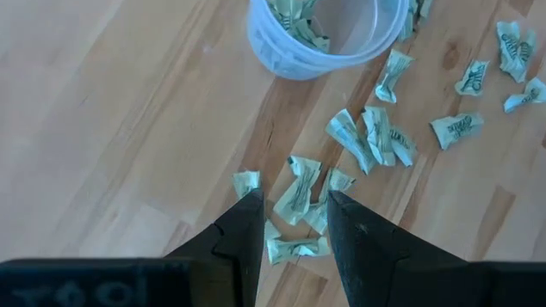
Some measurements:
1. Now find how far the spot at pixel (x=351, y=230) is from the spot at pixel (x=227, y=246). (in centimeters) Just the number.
3.7
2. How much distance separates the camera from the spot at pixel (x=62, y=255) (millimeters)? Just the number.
204
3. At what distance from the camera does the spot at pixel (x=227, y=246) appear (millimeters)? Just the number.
64
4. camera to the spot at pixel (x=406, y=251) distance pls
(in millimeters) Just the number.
62
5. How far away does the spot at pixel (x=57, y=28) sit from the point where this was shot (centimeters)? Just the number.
20.8
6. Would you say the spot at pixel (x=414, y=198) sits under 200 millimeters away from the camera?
No.
